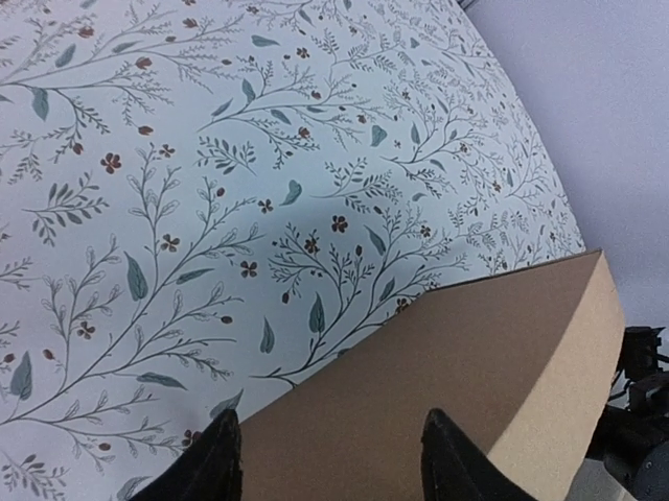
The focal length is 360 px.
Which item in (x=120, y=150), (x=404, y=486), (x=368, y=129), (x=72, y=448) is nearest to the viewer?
(x=404, y=486)

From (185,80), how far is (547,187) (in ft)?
1.951

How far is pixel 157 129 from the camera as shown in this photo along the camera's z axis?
0.836ft

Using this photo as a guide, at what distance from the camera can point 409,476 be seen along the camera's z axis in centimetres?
10.6

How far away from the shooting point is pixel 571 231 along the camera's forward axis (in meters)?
0.572

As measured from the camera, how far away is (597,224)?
604 millimetres

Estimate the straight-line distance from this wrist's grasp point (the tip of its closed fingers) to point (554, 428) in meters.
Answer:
0.096

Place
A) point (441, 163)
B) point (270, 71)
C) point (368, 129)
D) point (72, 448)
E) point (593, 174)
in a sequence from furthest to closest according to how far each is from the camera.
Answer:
point (593, 174) → point (441, 163) → point (368, 129) → point (270, 71) → point (72, 448)

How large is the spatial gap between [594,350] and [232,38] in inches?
15.60

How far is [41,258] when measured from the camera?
7.46 inches

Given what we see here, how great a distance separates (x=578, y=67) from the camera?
53.5 centimetres

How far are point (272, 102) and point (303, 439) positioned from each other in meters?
0.282

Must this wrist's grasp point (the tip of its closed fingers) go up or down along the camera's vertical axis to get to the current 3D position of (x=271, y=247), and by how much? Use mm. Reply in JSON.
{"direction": "up", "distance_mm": 51}

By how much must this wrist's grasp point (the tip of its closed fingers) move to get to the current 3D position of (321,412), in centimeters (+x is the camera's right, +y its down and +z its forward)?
(-0.6, 4.5, 9.9)

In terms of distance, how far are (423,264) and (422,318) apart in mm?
95

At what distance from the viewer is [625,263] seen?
57.0 cm

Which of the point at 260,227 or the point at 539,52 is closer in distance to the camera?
the point at 260,227

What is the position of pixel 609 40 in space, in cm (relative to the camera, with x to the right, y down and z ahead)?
(53.7, -39.6, 46.1)

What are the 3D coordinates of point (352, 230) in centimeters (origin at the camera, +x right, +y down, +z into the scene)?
(1.9, -1.4, 32.1)

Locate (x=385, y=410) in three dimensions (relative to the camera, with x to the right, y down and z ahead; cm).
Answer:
(2.7, 8.1, 16.1)

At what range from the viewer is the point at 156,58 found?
268mm

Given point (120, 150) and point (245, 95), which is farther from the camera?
point (245, 95)

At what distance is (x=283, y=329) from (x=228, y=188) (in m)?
0.119

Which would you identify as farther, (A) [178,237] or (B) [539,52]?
(B) [539,52]

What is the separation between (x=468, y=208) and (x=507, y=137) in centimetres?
21.8

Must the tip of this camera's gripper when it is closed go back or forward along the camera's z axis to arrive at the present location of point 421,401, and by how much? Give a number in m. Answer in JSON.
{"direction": "forward", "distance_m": 0.060}

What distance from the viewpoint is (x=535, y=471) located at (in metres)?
0.102
